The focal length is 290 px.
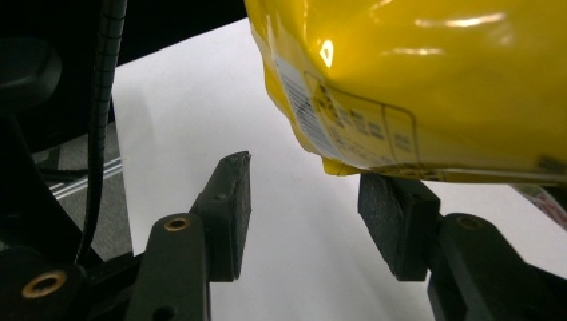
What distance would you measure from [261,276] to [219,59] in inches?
9.56

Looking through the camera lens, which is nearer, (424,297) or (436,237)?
(436,237)

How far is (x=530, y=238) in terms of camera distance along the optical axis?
161 millimetres

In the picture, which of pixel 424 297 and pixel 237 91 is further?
pixel 237 91

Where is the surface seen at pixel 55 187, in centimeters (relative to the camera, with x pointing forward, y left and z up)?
(119.3, 94.0, -11.0)

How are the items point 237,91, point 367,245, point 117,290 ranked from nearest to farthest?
point 117,290 → point 367,245 → point 237,91

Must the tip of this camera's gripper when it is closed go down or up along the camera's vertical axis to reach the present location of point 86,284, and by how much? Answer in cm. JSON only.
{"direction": "down", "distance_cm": 1.7}

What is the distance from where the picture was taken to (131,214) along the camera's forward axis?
0.220 m

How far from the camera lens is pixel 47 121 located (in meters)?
1.088

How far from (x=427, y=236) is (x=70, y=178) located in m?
1.442

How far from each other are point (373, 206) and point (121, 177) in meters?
1.316

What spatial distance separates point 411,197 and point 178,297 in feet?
0.194

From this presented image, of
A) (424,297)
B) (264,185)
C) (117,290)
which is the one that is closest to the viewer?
(117,290)

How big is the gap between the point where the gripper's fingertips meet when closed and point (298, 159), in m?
0.112

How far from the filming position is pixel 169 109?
28.9cm

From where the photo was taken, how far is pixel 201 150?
24.7 cm

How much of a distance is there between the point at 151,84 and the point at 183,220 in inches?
11.49

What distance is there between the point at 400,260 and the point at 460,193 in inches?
5.26

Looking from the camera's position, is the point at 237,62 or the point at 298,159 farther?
the point at 237,62

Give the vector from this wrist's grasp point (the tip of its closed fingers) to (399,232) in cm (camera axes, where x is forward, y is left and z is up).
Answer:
(-3.3, -2.3, -1.1)

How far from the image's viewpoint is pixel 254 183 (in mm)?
218

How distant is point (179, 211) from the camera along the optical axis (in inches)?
8.39

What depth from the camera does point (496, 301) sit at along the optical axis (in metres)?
0.050

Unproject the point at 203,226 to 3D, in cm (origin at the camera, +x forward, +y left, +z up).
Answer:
(7.5, 2.0, -1.7)

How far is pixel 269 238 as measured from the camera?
0.189 metres

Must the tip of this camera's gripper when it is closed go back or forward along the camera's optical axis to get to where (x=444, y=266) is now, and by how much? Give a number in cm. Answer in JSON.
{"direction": "back", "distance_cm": 4.2}

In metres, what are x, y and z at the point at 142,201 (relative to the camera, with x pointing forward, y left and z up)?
(0.226, 0.109, -0.031)
